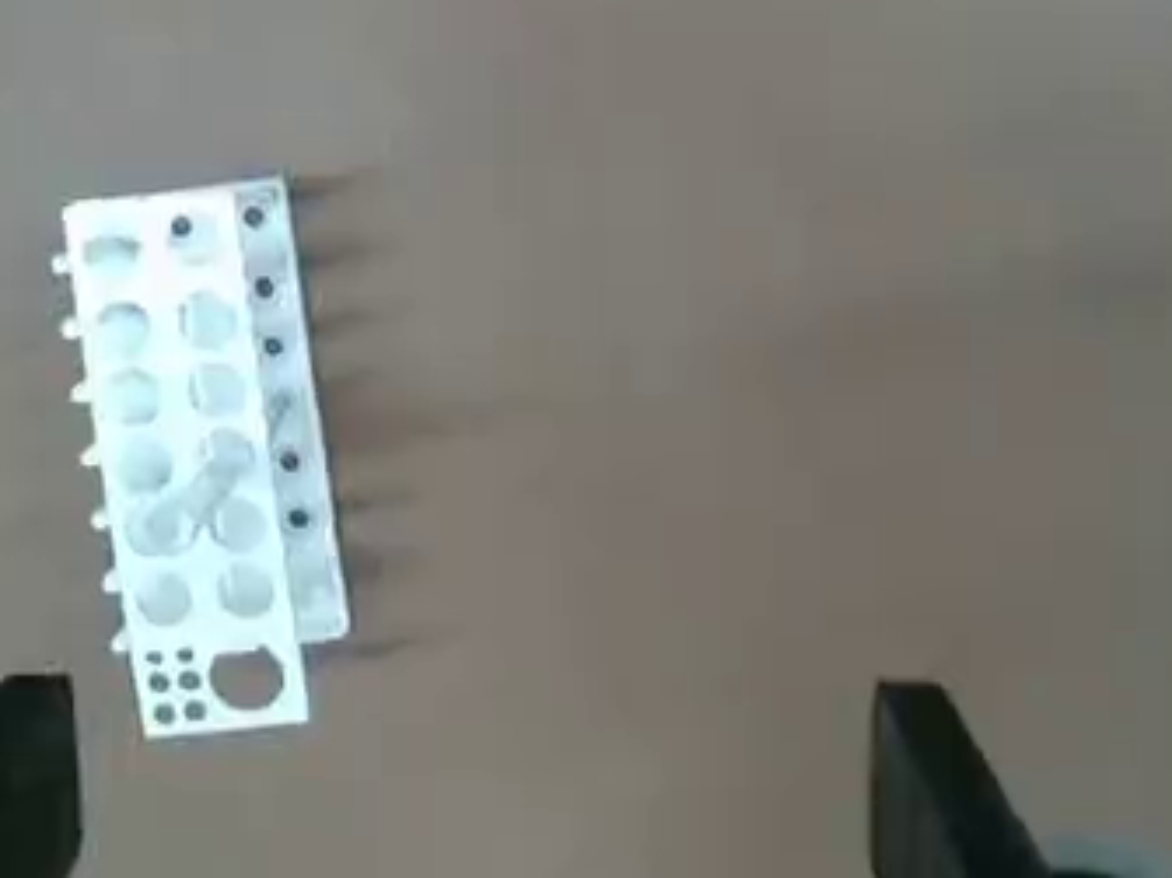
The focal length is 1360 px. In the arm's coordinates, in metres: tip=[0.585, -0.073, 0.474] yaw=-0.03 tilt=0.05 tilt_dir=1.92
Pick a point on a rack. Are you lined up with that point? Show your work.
Rack: at (194, 459)
Spot straight below the gripper: (572, 283)
Offset right in the image ~ -0.151 m
Offset up in the image ~ -0.062 m
Image right, in the arm's axes = (cos(yaw), sin(yaw)) = (cos(-0.03), sin(-0.03)) = (1.000, -0.030)
Image up, in the arm's axes = (-sin(yaw), cos(yaw)) = (0.030, 1.000)
Move = offset right * image right + offset up * image up = -0.151 * (1.000, -0.030) + (-0.062) * (0.030, 1.000) = (-0.153, -0.057) m
Target = tip + move = (0.585, -0.073) + (-0.153, -0.057) = (0.432, -0.130) m
Length of the move = sqrt((-0.153)**2 + (-0.057)**2) = 0.163 m
Lined up (within 0.02 m)? 0.163 >= 0.02, so no
